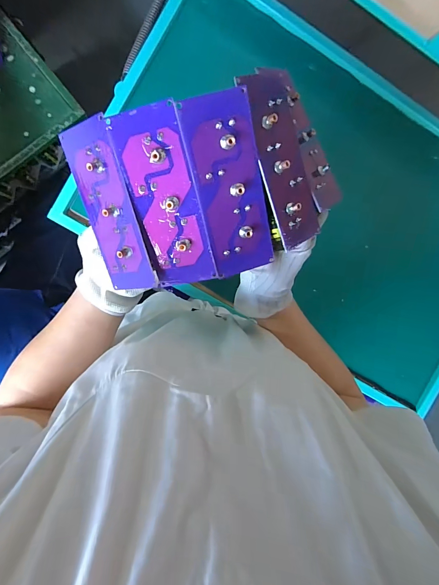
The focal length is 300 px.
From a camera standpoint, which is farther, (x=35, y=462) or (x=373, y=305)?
(x=373, y=305)

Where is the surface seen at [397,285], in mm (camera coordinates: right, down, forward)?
(484, -19, 819)

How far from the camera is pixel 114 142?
22.6 cm

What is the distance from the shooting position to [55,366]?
32.5 centimetres

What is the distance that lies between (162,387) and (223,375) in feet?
0.16

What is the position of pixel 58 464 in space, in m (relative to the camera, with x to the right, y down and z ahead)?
(-0.099, 0.106, 0.186)

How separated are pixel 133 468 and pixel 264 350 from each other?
0.14 meters

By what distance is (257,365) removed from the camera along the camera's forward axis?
0.829ft

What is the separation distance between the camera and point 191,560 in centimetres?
15.9

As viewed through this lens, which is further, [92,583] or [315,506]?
[315,506]

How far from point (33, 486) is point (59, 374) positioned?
16.5 centimetres

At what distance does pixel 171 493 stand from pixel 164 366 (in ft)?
0.28

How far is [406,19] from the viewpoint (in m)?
0.47

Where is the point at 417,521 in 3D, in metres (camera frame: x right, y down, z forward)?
(0.125, 0.145, 0.189)

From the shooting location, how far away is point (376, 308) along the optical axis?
0.86 m

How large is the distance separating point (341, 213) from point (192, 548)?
0.93 meters

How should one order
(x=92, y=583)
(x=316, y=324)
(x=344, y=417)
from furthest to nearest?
1. (x=316, y=324)
2. (x=344, y=417)
3. (x=92, y=583)

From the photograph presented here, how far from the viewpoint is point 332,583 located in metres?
0.16

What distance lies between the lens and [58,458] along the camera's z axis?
0.19m

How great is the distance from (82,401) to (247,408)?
121 millimetres

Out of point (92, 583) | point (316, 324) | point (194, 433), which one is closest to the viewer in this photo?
point (92, 583)

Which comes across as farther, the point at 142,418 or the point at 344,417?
the point at 344,417

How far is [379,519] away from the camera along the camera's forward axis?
18.9 cm
